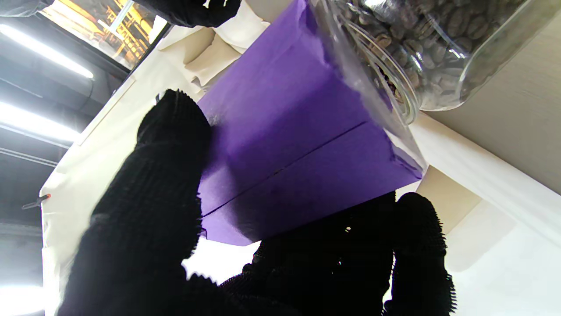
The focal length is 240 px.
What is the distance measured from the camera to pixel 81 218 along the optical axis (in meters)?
0.79

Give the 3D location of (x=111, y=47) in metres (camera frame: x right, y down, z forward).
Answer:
(-2.062, -1.520, 3.003)

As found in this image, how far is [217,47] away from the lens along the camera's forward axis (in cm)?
96.0

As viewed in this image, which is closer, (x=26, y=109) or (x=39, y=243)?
(x=39, y=243)

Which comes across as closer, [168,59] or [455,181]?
[455,181]

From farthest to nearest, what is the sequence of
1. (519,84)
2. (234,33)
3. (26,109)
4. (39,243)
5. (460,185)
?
1. (26,109)
2. (39,243)
3. (234,33)
4. (460,185)
5. (519,84)

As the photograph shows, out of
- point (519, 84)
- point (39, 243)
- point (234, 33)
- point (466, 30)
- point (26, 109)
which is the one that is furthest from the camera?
point (26, 109)

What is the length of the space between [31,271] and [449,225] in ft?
8.84

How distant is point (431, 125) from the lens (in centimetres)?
42.8

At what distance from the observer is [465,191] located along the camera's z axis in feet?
1.23

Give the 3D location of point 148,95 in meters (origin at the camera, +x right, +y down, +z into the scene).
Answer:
(-0.487, -0.277, 0.925)

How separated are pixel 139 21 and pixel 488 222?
3706mm

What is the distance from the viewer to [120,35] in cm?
293.6

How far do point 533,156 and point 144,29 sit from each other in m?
3.73

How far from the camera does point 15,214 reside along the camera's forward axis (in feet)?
6.20

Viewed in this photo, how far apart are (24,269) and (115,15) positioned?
2710mm

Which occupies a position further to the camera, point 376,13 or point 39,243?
point 39,243

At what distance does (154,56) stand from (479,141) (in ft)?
3.49

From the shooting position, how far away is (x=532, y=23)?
0.12 m

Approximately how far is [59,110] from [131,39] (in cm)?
120.6

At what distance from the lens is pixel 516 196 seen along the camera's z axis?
33.8cm

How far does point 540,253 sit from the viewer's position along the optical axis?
30.8 centimetres

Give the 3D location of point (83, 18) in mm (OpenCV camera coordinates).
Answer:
(-2130, -1662, 2636)
